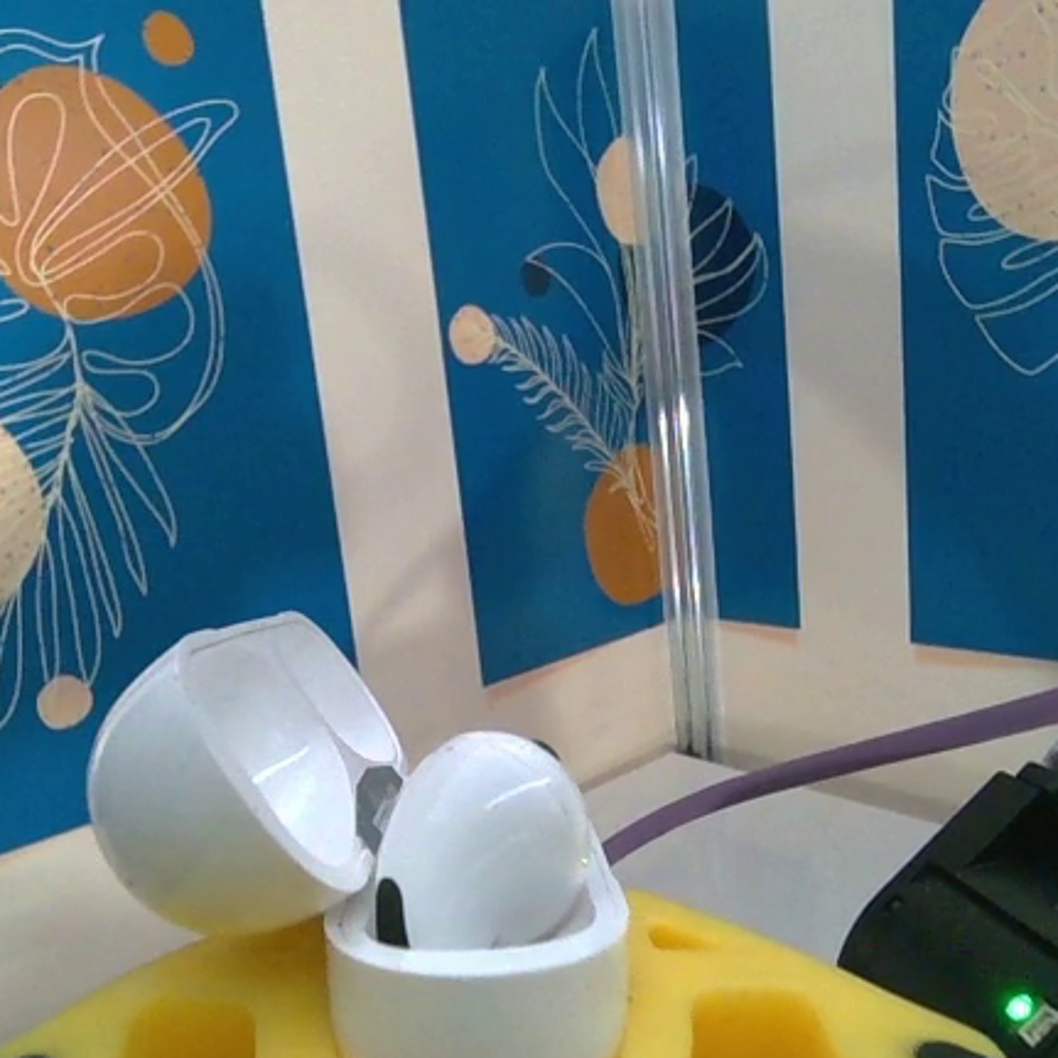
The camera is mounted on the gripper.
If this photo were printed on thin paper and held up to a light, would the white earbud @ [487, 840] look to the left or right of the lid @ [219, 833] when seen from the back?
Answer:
Left
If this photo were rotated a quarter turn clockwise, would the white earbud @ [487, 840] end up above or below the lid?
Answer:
Below
